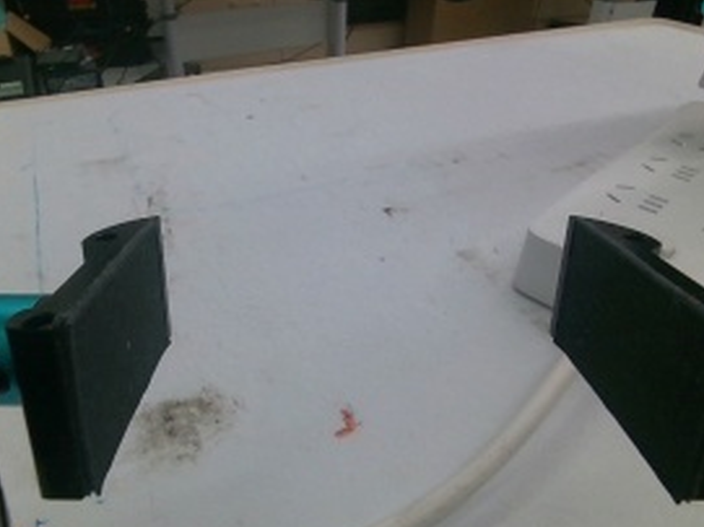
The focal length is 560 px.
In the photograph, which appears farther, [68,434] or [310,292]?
[310,292]

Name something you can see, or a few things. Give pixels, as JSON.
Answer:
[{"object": "cable", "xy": [463, 473]}]

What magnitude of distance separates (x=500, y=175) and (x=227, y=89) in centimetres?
23.3

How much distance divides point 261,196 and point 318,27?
1839 mm

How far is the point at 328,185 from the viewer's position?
1.036 ft

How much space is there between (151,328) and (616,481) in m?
0.148

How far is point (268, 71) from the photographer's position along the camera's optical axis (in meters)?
0.481

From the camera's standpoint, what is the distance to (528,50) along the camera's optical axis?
550 millimetres

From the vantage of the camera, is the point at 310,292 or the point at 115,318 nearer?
the point at 115,318

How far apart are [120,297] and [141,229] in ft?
0.052

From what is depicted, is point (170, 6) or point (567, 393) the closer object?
point (567, 393)

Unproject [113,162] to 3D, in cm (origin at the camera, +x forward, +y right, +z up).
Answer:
(33.1, -14.6, 6.2)

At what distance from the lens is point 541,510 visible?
166 millimetres

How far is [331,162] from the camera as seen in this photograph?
340mm

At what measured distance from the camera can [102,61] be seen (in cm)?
237.2

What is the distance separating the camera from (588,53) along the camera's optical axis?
1.785ft

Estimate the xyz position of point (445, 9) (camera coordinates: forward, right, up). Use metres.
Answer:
(2.531, 0.418, 1.149)

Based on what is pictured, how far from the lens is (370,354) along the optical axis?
0.212 meters
